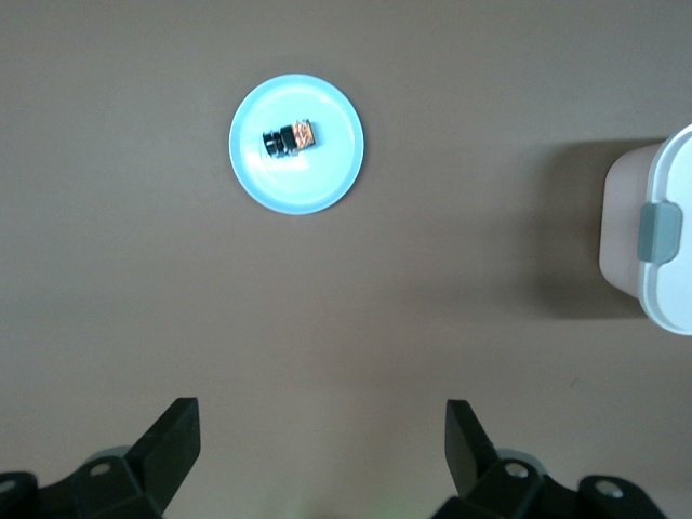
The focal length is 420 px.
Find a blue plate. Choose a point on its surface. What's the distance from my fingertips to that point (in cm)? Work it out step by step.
Where the fingertips would meet: at (323, 422), depth ~ 16.4 cm
Blue plate: at (304, 183), depth ~ 59.2 cm
Ahead = object depth - fingertip depth = 59.2 - 16.4 = 42.8 cm
Right of the fingertips ~ -5.3 cm
Down from the fingertips ~ -17.6 cm
Total distance = sqrt(ahead**2 + right**2 + down**2) = sqrt(42.8**2 + (-5.3)**2 + (-17.6)**2) = 46.6 cm
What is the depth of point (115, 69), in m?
0.577
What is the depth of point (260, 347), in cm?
64.5
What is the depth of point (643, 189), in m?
0.468
